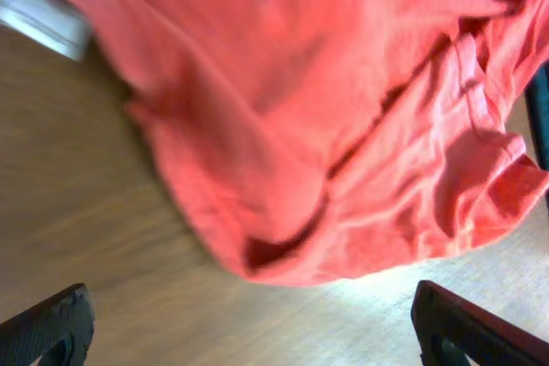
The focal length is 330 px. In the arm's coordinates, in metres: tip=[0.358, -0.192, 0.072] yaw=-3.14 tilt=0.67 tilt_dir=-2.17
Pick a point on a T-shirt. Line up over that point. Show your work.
T-shirt: at (318, 107)
Where the gripper would land: (186, 259)
Offset right in the picture: about 0.081 m
Offset up in the picture: about 0.092 m
Picture right, in the arm's axes = (cos(yaw), sin(yaw)) = (cos(-3.14), sin(-3.14)) = (-1.000, -0.002)
Picture up, in the arm's axes = (-sin(yaw), cos(yaw)) = (0.002, -1.000)
Move = offset right * picture right + offset up * picture up = 0.081 * (-1.000, -0.002) + 0.092 * (0.002, -1.000) = (-0.081, -0.092) m
Target = tip + move = (0.358, -0.192) + (-0.081, -0.092) = (0.277, -0.284) m
Length of the move = sqrt((-0.081)^2 + (-0.092)^2) = 0.123 m
Already lined up (within 0.02 m)? 0.123 >= 0.02, so no
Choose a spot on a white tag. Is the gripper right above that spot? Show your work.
White tag: at (45, 19)
Where the gripper would land: (186, 259)
Offset right in the picture: about -0.069 m
Offset up in the picture: about 0.112 m
Picture right, in the arm's axes = (cos(yaw), sin(yaw)) = (cos(-3.14), sin(-3.14)) = (-1.000, -0.002)
Picture up, in the arm's axes = (-sin(yaw), cos(yaw)) = (0.002, -1.000)
Move = offset right * picture right + offset up * picture up = -0.069 * (-1.000, -0.002) + 0.112 * (0.002, -1.000) = (0.069, -0.112) m
Target = tip + move = (0.358, -0.192) + (0.069, -0.112) = (0.427, -0.304) m
Length of the move = sqrt(0.069^2 + (-0.112)^2) = 0.132 m
Lined up (within 0.02 m)? 0.132 >= 0.02, so no
